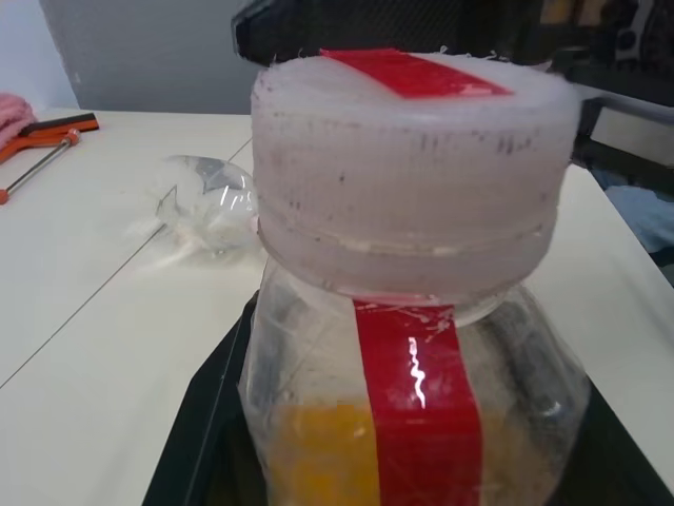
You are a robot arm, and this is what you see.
### distance from camera to pixel 90,452? (Unit: mm) Roughly is fine. Answer in JSON.
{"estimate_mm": 199}

### Report the depth value at pixel 61,158. (Unit: mm) Roughly is fine. Answer in JSON.
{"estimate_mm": 519}

### Distance of pixel 211,199 relative to pixel 16,183? (Unit: mm) Roughly is fine. Answer in JSON.
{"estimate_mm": 294}

